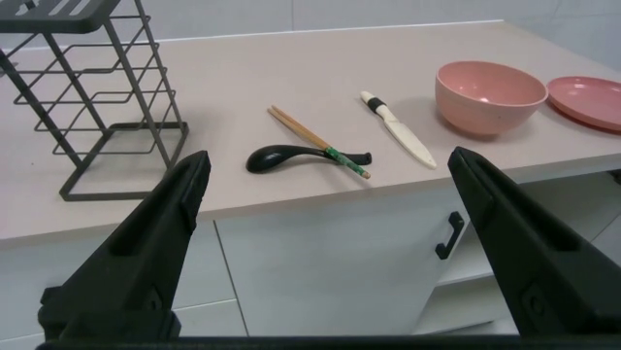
If I'm looking through this camera, how far away is the surface at 187,298? Answer in a sentence.
In camera coordinates, the surface at 187,298 has a depth of 50.5 cm.
Taking 20 cm as the threshold, is the surface at 264,200 beyond it from the camera? Return a boolean.
True
Depth reading at the surface at 68,263? Answer in a sentence.
The surface at 68,263 has a depth from the camera of 40.8 cm.
how far between the surface at 562,69 and the surface at 264,200
Answer in a sentence.
The Euclidean distance from the surface at 562,69 to the surface at 264,200 measures 70.5 cm.
Depth of the surface at 304,266 from the viewer? Answer in a sentence.
The distance between the lens and the surface at 304,266 is 50.3 cm.
Is the surface at 62,328 further away from the camera than the surface at 361,96? Return a boolean.
False
